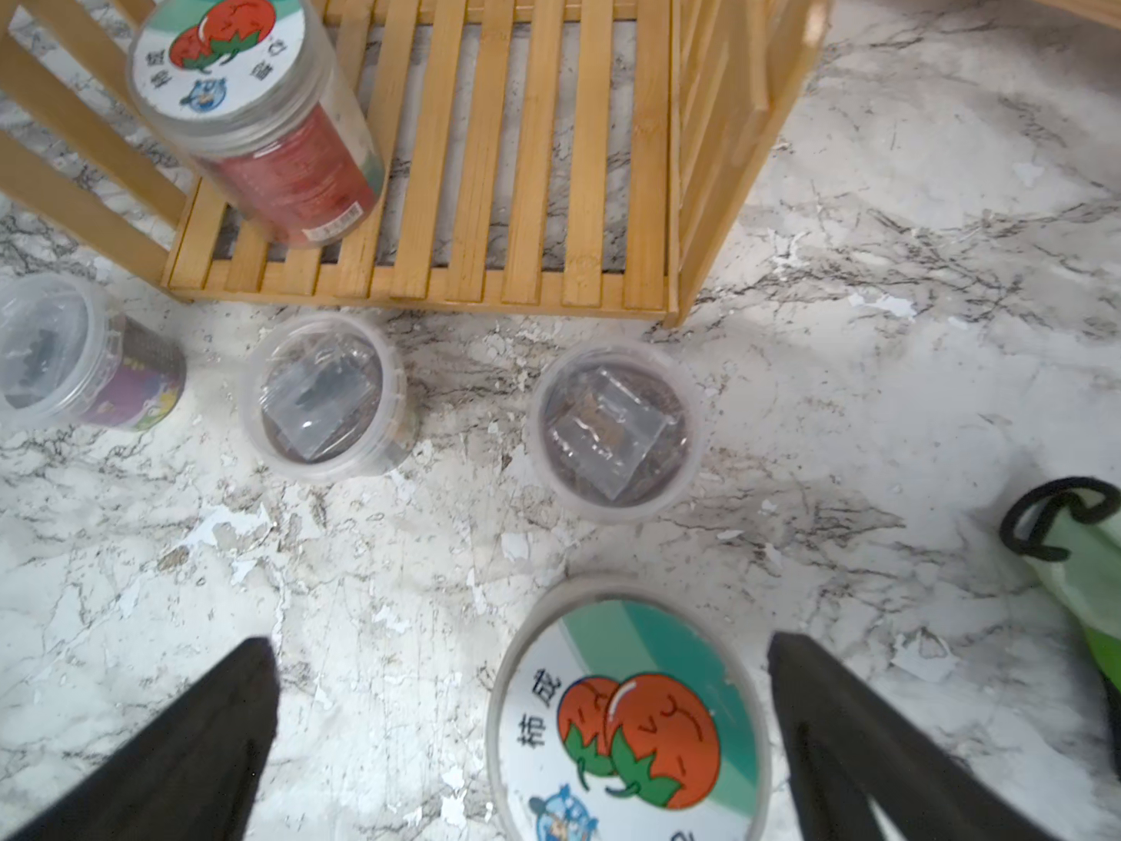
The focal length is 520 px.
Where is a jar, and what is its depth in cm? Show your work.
Pixel: (239, 86)
Endpoints: (202, 170), (329, 43)
Span in pixels = sqrt((329 - 202)^2 + (170 - 43)^2) = 180 px
Real span ≈ 7.5 cm
Depth = focal length * real span / span in pixels = 520 * 7.5 / 180 = 21.7 cm
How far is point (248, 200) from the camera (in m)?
0.248
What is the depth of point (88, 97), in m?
0.363
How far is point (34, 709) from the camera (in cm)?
25.6
